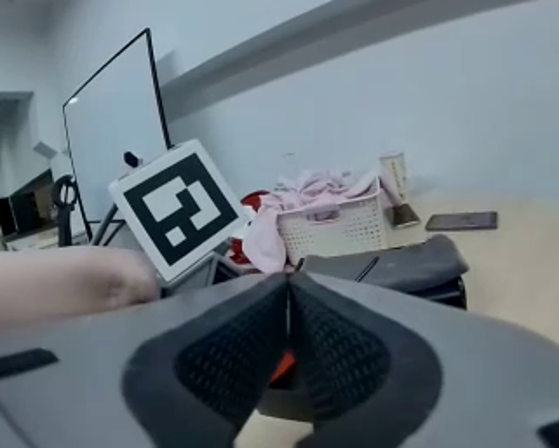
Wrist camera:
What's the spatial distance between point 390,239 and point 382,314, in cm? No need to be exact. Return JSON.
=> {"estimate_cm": 57}
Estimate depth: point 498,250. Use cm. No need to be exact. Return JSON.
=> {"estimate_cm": 41}
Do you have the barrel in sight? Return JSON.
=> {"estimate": false}
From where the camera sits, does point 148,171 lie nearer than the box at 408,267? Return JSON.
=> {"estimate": true}
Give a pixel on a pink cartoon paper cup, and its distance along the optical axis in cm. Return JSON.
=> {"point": null, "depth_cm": null}
